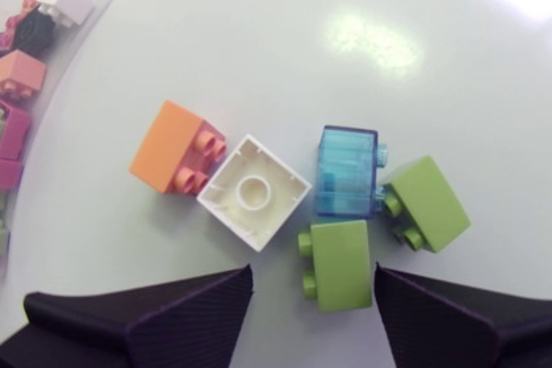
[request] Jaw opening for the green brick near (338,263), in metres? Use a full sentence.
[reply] In reality, the green brick near (338,263) is 0.020 metres wide.
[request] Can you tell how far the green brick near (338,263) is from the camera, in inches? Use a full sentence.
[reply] The camera is separated from the green brick near (338,263) by 3.9 inches.
